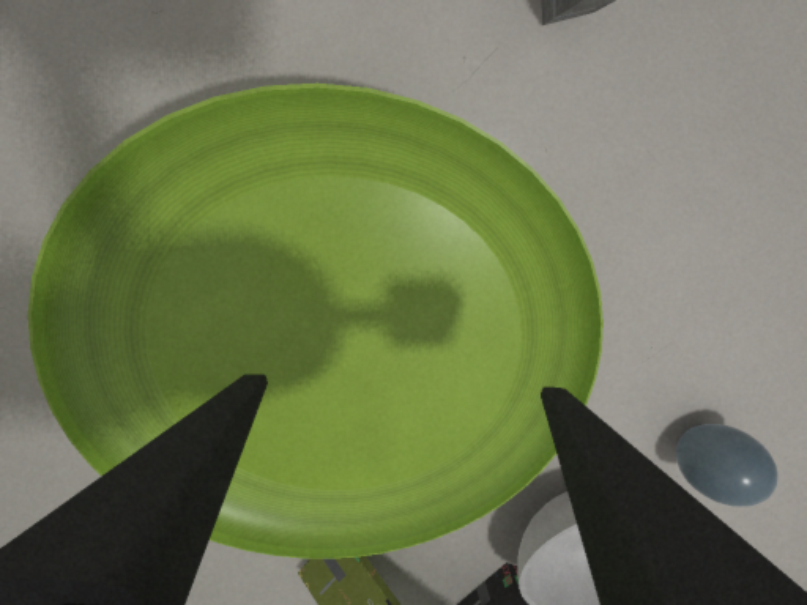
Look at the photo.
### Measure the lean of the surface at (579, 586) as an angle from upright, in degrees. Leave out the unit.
27

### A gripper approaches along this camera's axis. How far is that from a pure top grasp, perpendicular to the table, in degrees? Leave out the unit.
26

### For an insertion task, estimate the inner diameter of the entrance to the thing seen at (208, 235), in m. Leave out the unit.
0.206

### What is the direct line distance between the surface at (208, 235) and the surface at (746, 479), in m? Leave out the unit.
0.260

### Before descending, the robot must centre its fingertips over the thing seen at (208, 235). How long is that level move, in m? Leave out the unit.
0.034

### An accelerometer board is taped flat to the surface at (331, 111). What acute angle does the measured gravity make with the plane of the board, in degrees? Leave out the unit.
48

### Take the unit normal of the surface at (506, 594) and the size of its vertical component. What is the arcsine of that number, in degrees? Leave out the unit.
1

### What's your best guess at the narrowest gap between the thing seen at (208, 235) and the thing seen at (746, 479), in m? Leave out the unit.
0.080

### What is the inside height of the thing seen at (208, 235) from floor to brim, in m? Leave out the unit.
0.019

